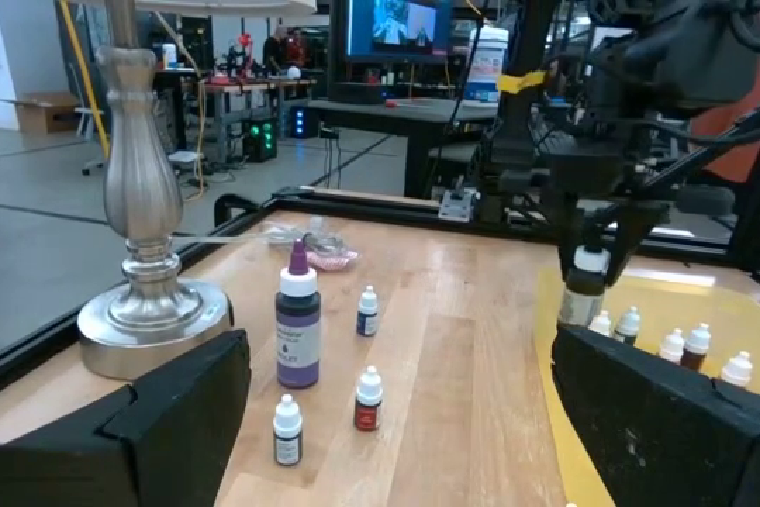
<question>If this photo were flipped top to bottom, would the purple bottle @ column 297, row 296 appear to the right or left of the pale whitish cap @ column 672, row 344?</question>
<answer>left</answer>
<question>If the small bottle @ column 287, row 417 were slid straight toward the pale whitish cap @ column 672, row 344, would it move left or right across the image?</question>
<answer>right</answer>
